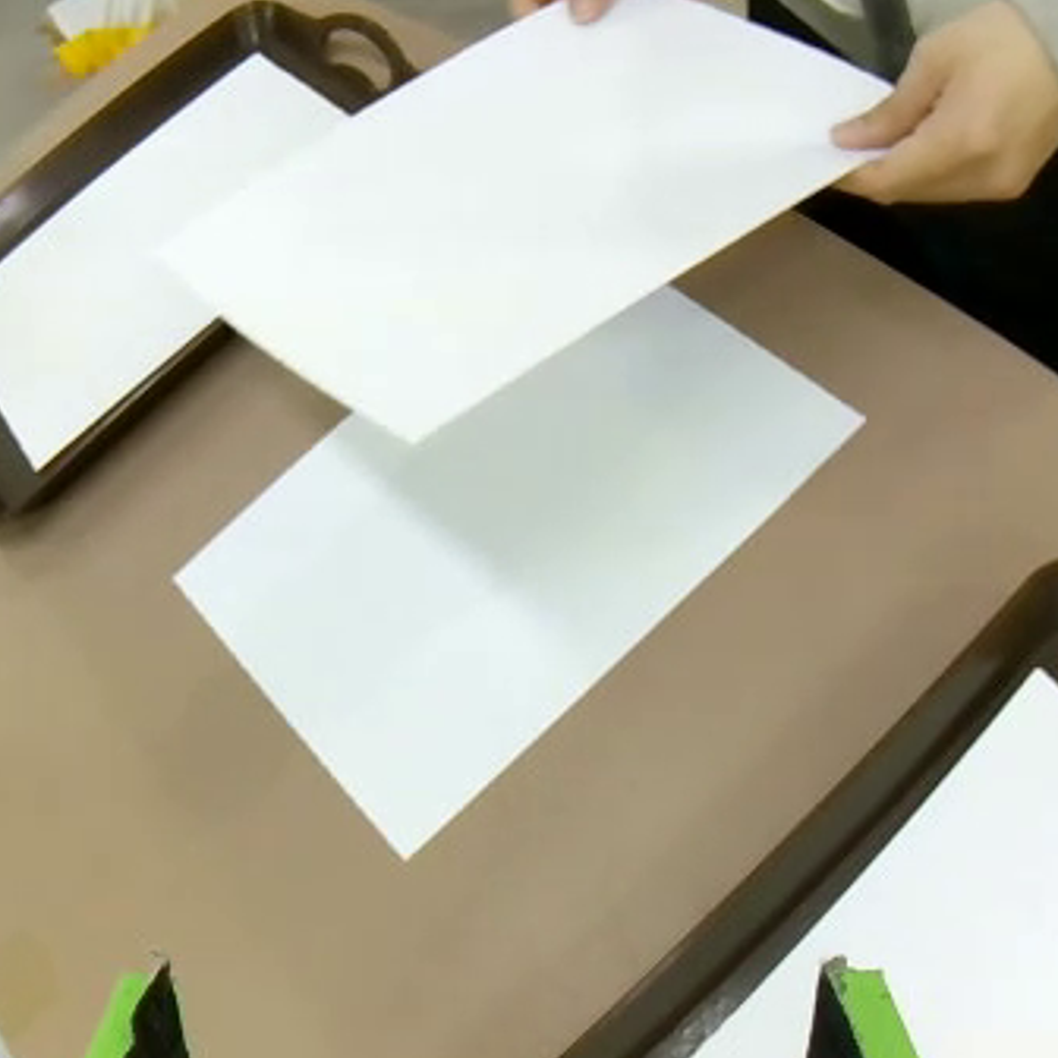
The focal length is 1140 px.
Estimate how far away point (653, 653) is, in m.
0.50
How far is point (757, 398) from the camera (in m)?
0.53
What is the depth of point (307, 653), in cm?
54.5
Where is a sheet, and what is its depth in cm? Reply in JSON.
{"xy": [420, 596], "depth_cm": 54.0}
